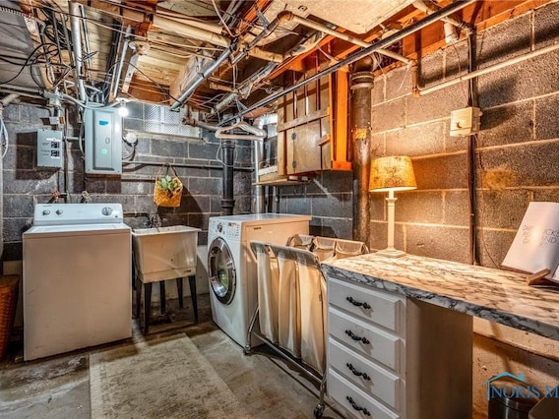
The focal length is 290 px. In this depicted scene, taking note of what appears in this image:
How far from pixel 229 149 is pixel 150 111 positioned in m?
1.03

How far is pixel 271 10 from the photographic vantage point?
1536 mm

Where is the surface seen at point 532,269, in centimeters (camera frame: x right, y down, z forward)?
(104, 25, 122)

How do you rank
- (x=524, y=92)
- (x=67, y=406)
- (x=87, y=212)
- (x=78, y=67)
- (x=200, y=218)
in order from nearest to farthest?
1. (x=524, y=92)
2. (x=67, y=406)
3. (x=78, y=67)
4. (x=87, y=212)
5. (x=200, y=218)

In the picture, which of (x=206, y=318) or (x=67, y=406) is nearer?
(x=67, y=406)

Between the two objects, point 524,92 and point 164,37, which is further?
point 164,37

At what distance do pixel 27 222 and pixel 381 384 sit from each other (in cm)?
338

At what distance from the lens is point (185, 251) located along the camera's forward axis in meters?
3.00

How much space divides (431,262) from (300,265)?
2.56 ft

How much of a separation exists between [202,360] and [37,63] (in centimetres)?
261

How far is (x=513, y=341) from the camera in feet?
4.94

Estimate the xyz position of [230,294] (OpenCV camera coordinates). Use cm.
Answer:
(-43, 75, 259)

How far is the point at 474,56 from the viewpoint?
5.56 feet

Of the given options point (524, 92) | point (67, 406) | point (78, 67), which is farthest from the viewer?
point (78, 67)

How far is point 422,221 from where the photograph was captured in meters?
1.96

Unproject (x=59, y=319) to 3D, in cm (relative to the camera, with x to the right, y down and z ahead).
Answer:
(-179, 89, 238)

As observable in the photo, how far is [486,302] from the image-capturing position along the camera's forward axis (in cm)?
101

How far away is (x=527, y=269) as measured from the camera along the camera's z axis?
1.24 m

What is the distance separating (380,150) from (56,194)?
311 centimetres

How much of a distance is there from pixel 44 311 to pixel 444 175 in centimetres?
312

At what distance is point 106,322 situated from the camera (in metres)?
2.54

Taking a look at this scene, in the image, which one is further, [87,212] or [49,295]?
[87,212]

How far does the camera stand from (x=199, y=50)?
90.2 inches
